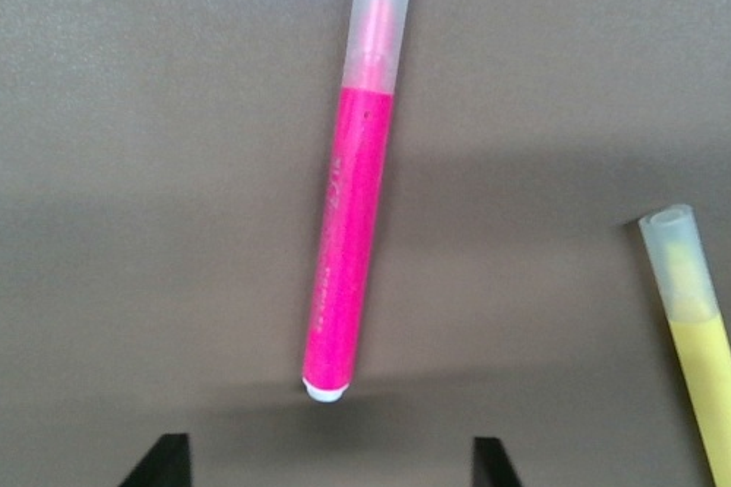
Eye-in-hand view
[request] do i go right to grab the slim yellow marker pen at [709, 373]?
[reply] yes
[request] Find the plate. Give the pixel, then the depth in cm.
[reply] I don't see the plate anywhere in the frame.
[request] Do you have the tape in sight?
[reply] no
